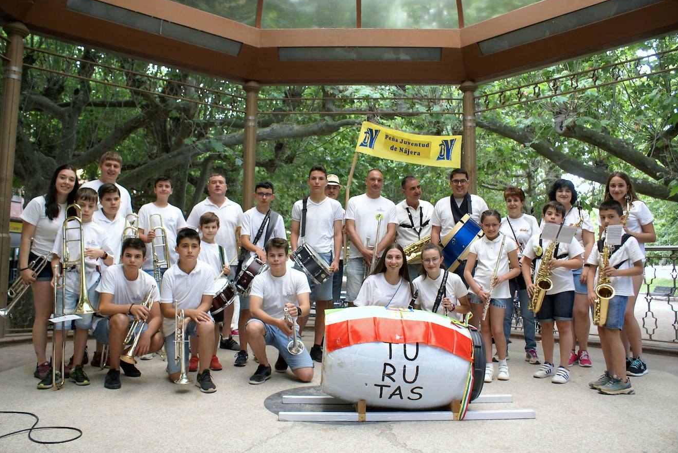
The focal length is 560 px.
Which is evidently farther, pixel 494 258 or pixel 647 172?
pixel 647 172

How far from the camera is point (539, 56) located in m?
7.25

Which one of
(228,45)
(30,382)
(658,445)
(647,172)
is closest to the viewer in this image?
(658,445)

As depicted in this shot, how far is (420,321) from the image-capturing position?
13.2ft

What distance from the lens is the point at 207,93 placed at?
11493 millimetres

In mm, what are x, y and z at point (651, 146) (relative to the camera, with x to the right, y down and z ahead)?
(6326, -1619, 11282)

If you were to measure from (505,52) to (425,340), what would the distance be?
500 centimetres

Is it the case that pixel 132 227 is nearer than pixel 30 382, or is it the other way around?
pixel 30 382

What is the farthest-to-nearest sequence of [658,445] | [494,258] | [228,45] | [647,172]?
1. [647,172]
2. [228,45]
3. [494,258]
4. [658,445]

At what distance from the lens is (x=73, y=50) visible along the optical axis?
35.8ft

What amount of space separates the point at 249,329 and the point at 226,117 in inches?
334

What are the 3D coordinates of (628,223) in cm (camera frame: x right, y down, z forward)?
(303, -3, 584)

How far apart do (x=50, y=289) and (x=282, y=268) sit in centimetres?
216

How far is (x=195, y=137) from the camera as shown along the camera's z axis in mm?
11839

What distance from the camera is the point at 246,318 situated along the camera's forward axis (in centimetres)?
622

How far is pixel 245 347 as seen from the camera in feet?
19.7

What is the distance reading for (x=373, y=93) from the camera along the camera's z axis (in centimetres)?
1158

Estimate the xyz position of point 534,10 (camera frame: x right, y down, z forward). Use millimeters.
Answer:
(2487, -2754, 7083)

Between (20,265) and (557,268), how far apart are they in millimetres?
5160

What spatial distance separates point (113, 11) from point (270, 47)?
2.08 m

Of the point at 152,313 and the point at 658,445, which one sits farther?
the point at 152,313

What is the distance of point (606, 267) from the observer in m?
5.13

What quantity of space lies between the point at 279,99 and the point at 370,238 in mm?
2454
